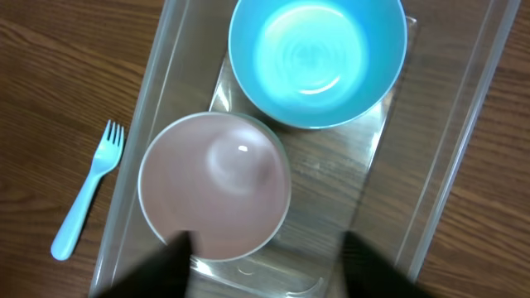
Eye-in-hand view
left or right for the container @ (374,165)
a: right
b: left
a
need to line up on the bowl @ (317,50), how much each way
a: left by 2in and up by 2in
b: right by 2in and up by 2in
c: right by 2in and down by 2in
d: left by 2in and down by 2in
b
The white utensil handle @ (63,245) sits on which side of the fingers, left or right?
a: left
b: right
a
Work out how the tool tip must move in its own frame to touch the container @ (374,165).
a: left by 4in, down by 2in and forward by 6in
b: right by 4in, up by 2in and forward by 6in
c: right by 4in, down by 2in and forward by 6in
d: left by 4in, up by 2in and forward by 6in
c
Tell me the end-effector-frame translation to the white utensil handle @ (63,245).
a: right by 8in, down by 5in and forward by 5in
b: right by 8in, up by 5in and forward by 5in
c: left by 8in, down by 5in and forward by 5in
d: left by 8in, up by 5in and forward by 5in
c
